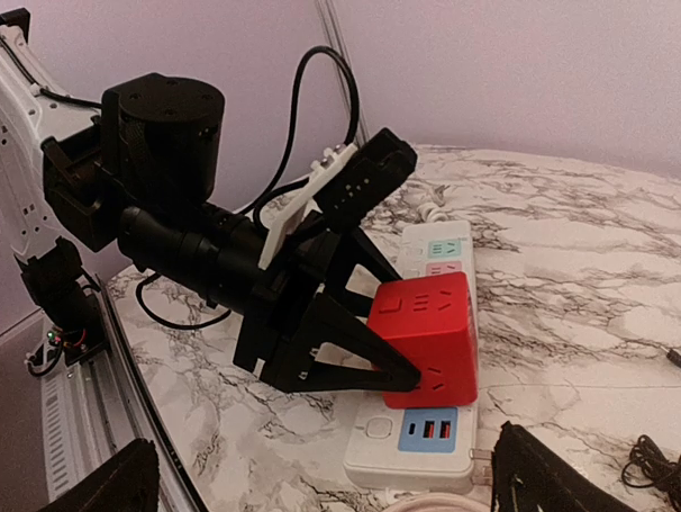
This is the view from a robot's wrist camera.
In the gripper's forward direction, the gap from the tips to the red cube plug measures 11.7 centimetres.
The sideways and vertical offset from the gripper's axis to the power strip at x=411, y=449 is 5.5 centimetres to the right and 9.8 centimetres down.
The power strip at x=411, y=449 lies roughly 13.6 centimetres from the fingertips.
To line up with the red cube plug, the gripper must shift right.
